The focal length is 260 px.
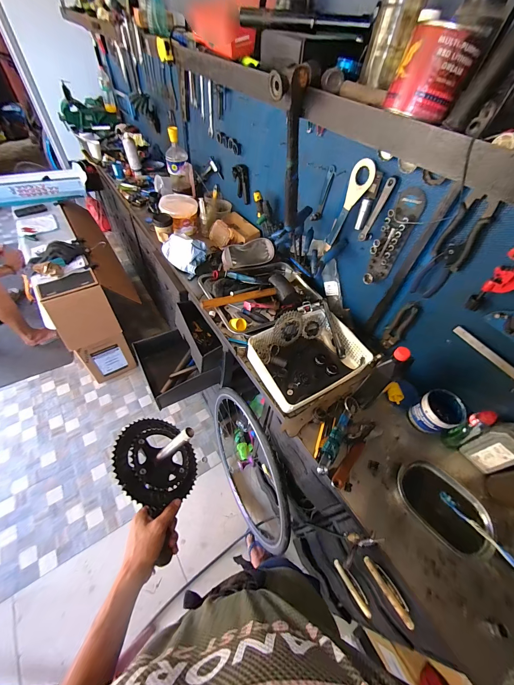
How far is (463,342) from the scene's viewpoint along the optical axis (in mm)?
655

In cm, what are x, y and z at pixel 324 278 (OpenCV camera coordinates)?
(25.4, -24.0, 99.1)

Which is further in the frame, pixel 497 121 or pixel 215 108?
pixel 215 108

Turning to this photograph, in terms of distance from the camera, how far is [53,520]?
1214mm

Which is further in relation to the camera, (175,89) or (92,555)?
(175,89)

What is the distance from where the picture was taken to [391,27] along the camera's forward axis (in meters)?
0.46

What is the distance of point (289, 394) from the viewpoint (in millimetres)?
788

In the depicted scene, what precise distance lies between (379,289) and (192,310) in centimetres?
79.3

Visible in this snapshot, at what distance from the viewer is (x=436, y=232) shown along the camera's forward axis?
613 mm

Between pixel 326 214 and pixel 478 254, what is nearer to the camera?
pixel 478 254

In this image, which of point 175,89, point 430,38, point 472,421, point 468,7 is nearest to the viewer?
point 430,38

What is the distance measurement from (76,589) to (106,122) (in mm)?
2953

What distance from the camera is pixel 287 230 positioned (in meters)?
0.77

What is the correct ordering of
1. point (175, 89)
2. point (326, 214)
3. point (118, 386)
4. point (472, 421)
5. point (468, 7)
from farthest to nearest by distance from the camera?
point (118, 386), point (175, 89), point (326, 214), point (472, 421), point (468, 7)

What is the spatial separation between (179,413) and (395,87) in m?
1.61

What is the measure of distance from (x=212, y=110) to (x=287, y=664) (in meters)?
1.56

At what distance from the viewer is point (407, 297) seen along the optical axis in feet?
2.40

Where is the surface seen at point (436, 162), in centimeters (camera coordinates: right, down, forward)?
(26.8, -26.9, 39.5)

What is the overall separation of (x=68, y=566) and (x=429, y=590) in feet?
4.52

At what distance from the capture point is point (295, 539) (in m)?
1.22

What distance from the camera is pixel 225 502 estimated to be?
132.0 cm

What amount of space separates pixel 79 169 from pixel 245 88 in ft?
5.49

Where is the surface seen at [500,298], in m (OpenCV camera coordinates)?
(0.513, -0.093, 0.556)
